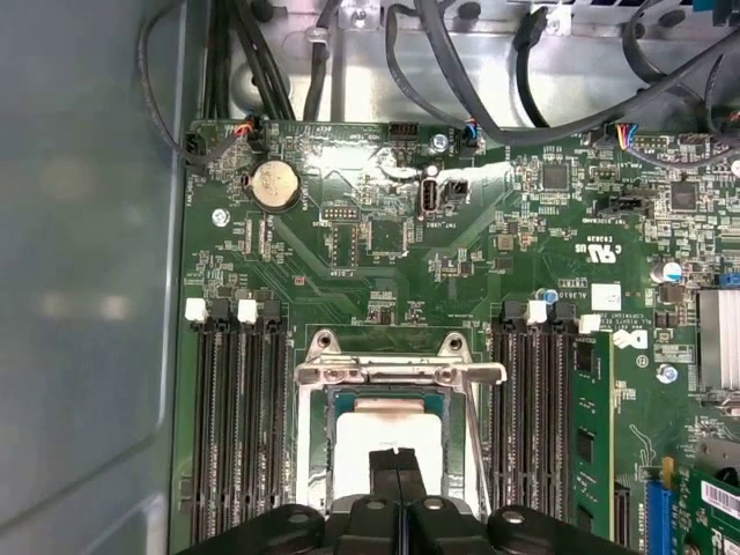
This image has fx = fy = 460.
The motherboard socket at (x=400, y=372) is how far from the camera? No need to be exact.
7 inches
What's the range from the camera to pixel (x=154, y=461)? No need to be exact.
7 inches
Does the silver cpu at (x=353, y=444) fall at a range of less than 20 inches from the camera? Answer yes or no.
yes
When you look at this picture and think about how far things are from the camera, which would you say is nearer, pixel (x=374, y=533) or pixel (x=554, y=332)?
pixel (x=374, y=533)
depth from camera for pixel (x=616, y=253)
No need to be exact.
8 inches
